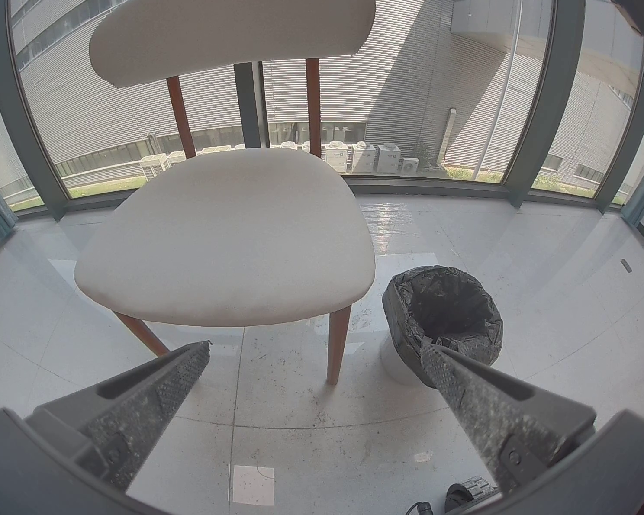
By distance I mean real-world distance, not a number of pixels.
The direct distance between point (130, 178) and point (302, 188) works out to 49 inches.
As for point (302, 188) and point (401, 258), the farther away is point (401, 258).
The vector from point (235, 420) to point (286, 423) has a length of 5 inches.
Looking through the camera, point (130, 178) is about 37 inches away.
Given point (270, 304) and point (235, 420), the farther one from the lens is point (235, 420).
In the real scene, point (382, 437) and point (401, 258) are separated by 23 inches, point to point.
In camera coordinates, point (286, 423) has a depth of 18 inches.
